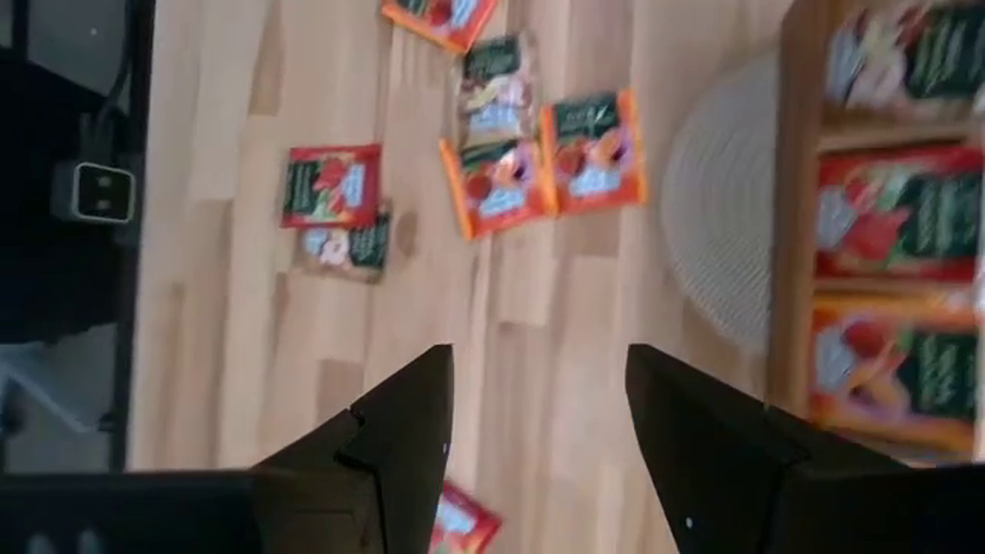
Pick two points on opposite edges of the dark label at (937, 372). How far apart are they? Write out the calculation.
Real size ≈ 3.9 cm
Endpoints: (935, 416), (939, 333)
Size in the image = sqrt((939 - 935)^2 + (416 - 333)^2) = 83 px
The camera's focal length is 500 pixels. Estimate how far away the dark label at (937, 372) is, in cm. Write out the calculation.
Distance from the camera = focal length * real size / size in the image = 500 * 3.9 / 83 = 23.5 cm
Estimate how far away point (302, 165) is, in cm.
38.3
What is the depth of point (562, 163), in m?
0.34
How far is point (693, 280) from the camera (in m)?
0.31
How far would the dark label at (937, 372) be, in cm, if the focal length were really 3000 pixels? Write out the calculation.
Distance from the camera = focal length * real size / size in the image = 3000 * 3.9 / 83 = 141.0 cm
